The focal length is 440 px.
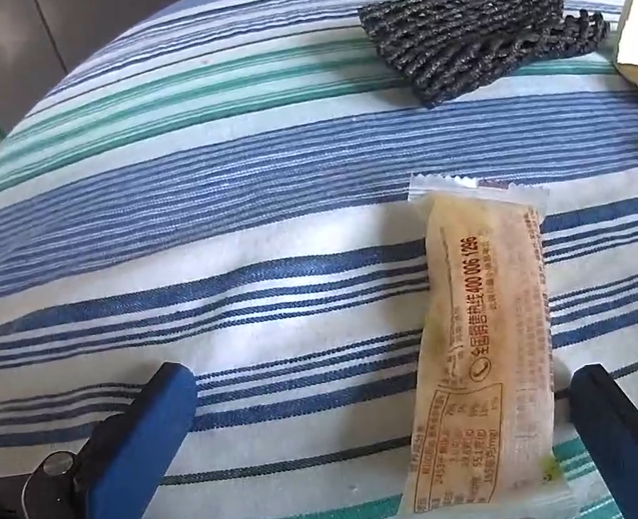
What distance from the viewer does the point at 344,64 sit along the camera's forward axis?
0.19 metres

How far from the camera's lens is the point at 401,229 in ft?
0.45

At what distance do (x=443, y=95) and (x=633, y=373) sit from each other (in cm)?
12.2

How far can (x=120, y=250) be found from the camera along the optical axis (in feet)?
0.48

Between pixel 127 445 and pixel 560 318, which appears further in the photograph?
pixel 560 318

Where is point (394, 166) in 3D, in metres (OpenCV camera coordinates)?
(0.026, -0.033, 0.151)

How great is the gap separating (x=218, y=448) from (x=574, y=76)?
0.711ft

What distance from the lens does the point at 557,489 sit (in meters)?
0.08

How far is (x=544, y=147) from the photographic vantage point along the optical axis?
0.493ft

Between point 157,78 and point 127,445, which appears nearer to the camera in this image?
point 127,445

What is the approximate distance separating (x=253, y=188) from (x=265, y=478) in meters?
0.10

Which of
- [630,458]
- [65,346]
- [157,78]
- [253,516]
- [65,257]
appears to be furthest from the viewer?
[157,78]

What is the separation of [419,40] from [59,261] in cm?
16.6

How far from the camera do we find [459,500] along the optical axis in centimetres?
8.6

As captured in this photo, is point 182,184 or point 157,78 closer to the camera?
point 182,184

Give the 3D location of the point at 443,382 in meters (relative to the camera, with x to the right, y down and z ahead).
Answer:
(0.030, 0.030, 0.102)

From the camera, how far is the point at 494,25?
0.16m

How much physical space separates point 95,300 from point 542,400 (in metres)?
0.14

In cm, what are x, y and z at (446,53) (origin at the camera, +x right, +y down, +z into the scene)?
(4.8, -8.2, 15.5)

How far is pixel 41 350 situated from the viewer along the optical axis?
128 mm

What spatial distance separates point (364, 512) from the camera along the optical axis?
9.4 centimetres

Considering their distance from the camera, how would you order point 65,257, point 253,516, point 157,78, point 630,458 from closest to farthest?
point 630,458, point 253,516, point 65,257, point 157,78

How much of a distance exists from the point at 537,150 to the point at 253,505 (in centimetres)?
15.4
